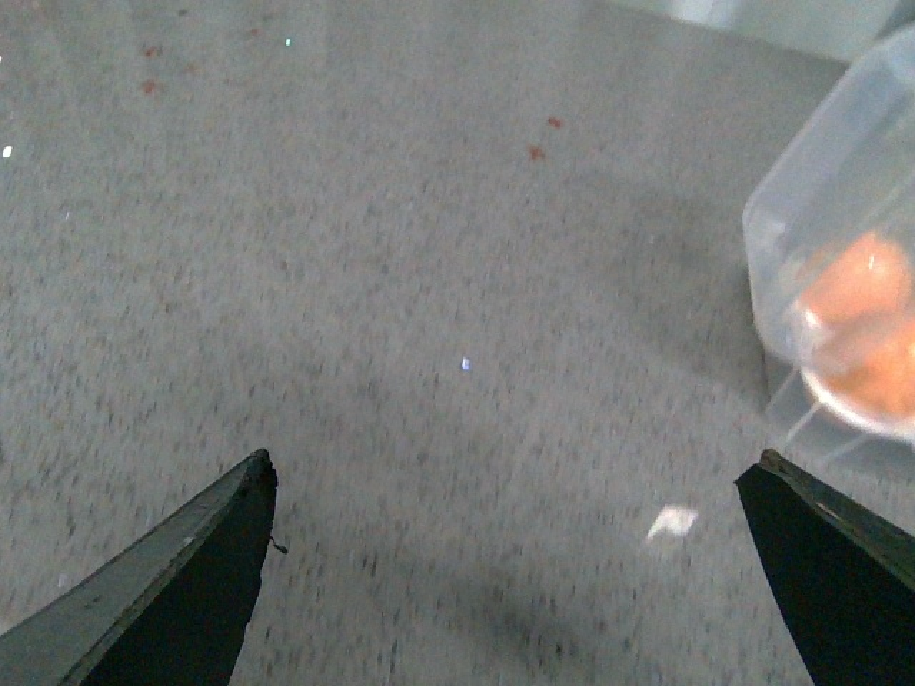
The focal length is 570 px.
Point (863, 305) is 2.1 in above the table.
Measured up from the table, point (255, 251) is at 0.0 in.
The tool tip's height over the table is 3.9 in.
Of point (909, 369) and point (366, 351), point (909, 369) is higher.
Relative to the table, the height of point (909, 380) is 2.0 in.
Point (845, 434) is 1.0 in above the table.
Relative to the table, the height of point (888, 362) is 2.1 in.
